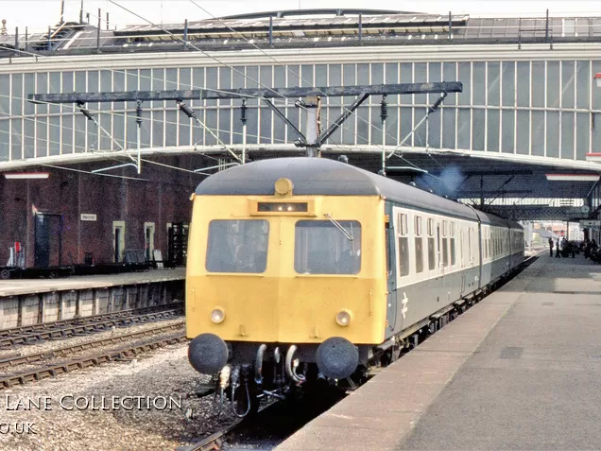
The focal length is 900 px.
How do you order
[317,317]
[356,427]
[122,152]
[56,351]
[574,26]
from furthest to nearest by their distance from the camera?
[574,26] → [122,152] → [56,351] → [317,317] → [356,427]

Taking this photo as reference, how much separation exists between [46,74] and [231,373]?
27335 millimetres

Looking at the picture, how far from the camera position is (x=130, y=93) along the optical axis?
22.7 m

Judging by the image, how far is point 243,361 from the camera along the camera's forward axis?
10.1 metres

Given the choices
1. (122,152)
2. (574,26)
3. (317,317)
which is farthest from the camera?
(574,26)

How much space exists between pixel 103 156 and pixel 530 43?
52.5 feet

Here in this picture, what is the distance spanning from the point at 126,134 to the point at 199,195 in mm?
23774

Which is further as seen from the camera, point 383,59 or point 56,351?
point 383,59

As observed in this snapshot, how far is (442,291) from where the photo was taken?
1559 cm

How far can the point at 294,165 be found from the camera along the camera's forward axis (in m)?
10.7

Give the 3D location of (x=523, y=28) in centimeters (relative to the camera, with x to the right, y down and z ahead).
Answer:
(896, -789, 3636)

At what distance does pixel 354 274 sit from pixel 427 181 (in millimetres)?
36831

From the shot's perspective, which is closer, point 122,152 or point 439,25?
point 122,152

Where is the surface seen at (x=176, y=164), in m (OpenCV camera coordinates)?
(-5.75, -2.80, 41.43)

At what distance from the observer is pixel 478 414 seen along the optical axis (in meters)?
8.58

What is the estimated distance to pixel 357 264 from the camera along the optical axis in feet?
33.2

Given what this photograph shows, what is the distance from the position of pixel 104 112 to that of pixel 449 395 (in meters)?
24.2

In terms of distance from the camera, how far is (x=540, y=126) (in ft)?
106

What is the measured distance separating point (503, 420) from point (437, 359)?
3814 millimetres

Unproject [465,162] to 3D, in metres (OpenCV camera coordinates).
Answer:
(6.65, -2.55, 36.48)

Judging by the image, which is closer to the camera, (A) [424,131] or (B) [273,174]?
(B) [273,174]

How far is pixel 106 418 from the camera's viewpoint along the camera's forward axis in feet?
35.6

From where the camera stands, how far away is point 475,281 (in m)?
21.6
